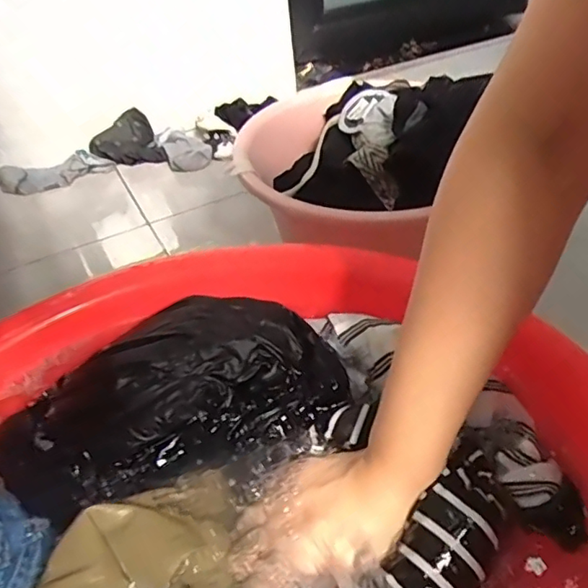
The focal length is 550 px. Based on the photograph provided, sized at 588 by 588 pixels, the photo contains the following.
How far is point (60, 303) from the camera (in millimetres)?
448

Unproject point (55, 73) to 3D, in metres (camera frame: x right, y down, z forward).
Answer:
(-0.418, -0.387, 1.016)

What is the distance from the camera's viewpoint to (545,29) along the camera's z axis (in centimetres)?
25.2

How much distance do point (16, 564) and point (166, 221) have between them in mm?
569

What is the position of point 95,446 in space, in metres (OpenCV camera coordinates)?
(-0.130, 0.100, 0.369)

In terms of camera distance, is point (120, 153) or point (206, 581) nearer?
point (206, 581)

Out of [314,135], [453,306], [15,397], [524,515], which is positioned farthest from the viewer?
[314,135]

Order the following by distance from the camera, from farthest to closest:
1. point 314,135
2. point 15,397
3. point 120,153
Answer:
point 120,153 → point 314,135 → point 15,397

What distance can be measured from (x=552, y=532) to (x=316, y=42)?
3.487 feet

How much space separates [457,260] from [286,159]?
50.2 cm

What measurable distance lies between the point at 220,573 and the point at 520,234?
25.6 centimetres

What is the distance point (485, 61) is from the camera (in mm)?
1184

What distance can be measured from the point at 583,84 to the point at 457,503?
0.744 feet

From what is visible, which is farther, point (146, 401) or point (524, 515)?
point (146, 401)

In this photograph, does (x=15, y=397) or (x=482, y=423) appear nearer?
(x=482, y=423)

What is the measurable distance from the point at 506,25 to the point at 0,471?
1412 mm

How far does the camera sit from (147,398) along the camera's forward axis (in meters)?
0.373

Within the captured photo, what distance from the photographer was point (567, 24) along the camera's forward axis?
0.244 meters

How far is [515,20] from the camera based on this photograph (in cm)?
133.4

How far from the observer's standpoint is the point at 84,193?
889 millimetres

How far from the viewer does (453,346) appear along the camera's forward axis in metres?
0.296

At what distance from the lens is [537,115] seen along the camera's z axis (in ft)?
0.854

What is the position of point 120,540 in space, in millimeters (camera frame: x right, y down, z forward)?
(-99, 141, 317)
